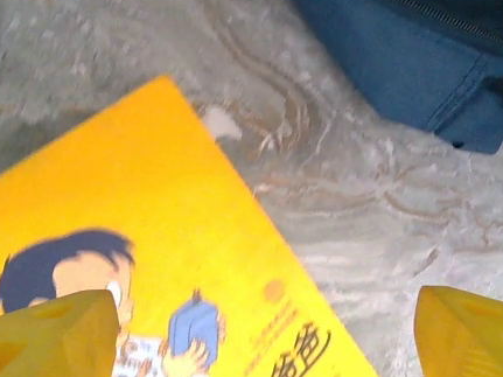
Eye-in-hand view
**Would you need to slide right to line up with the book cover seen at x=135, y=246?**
no

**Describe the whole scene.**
A bright yellow, book-like item with a cartoon of a dark-haired person on it lies on a grey, marbled surface. Part of a dark blue fabric item with a zipper is at the top right. Yellow gripper fingertips show at the lower left and right edges.

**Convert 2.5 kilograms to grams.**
2500 grams

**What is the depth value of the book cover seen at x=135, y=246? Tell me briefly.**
18.0 centimeters or so.

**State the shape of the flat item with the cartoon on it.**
It looks rectangular, with straight edges and a fairly sharp corner.

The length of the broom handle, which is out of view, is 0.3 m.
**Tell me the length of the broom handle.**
The broom handle is 0.3 m long.

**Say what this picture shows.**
It shows a yellow item with a cartoon printed on it and part of a blue fabric item on a grey marbled surface, seen between two yellow gripper fingers.

